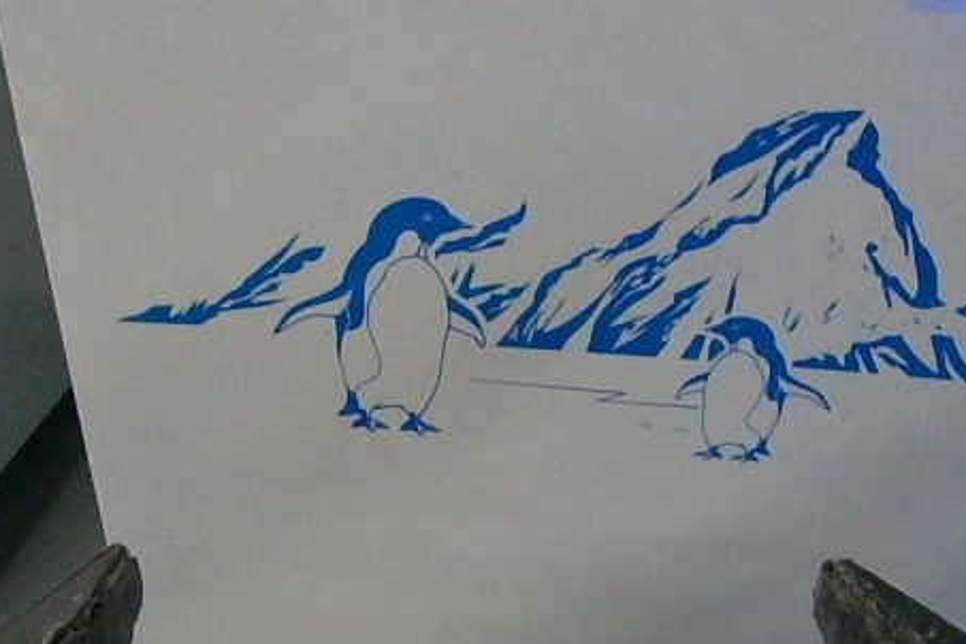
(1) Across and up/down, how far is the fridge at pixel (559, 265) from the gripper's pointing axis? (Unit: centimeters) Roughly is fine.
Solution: 6 to the right, 6 down
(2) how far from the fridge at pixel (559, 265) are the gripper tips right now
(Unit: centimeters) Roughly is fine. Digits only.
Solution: 28
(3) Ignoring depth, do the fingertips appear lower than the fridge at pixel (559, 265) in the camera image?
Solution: yes
